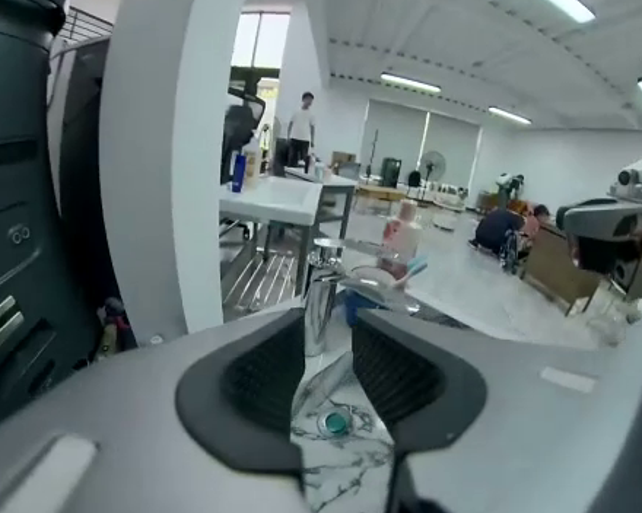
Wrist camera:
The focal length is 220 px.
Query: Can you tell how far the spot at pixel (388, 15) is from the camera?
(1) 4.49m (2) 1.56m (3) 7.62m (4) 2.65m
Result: (2) 1.56m
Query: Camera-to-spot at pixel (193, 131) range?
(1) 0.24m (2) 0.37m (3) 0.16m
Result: (2) 0.37m
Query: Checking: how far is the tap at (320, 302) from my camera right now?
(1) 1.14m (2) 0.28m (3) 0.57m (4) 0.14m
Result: (2) 0.28m
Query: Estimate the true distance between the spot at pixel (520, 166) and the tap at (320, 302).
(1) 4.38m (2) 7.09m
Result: (2) 7.09m
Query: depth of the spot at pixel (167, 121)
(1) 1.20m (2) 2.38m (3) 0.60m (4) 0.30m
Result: (4) 0.30m
